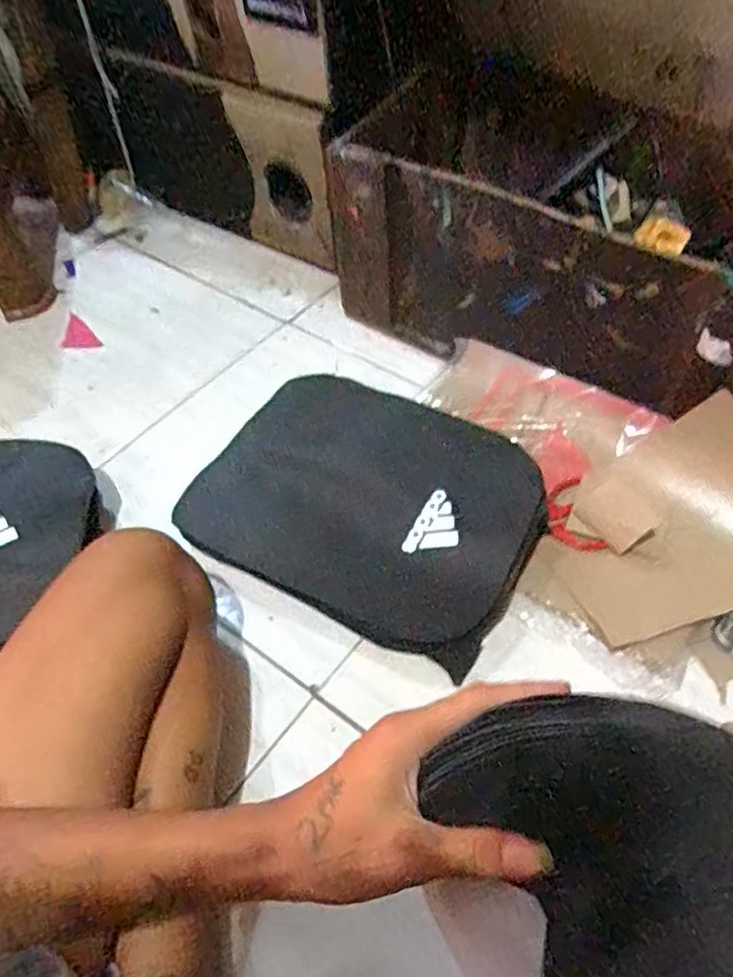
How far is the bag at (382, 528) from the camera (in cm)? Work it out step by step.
Endpoints: (219, 453), (508, 607)
Actual span ≈ 36.2 cm
Span in pixels = √((508 - 219)² + (607 - 453)²) = 327 px
Focal length ≈ 640 px
Distance from the camera = focal length × actual span / span in pixels = 640 × 36.2 / 327 = 70.9 cm
